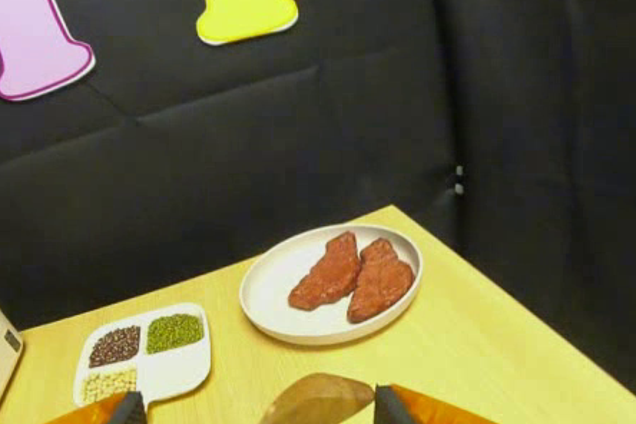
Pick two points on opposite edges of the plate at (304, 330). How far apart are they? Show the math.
Real span ≈ 20.0 cm
Edge pixels: (241, 302), (423, 266)
Apparent span = √((423 − 241)² + (302 − 266)²) = 186 px
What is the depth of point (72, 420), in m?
0.113
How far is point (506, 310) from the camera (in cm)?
36.8
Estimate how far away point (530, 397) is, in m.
0.274
